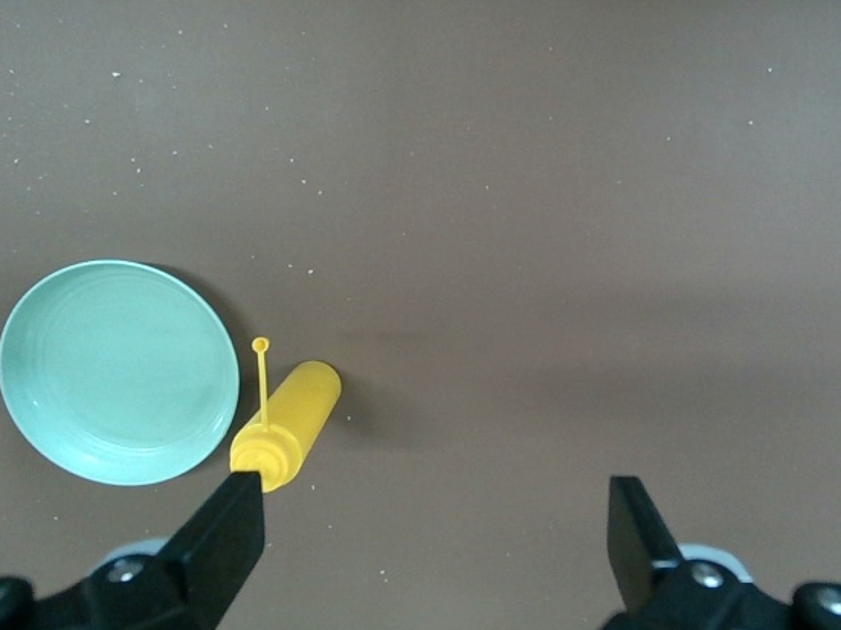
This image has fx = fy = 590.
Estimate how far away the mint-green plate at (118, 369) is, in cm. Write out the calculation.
True size ≈ 19.8 cm
Edges: (118, 261), (118, 484)
Size in the image = 484 − 261 = 223 px
Depth = focal length × true size ÷ size in the image = 590 × 19.8 ÷ 223 = 52.4 cm
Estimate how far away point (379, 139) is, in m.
0.49
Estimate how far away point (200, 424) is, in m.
0.52
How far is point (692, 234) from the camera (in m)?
0.52
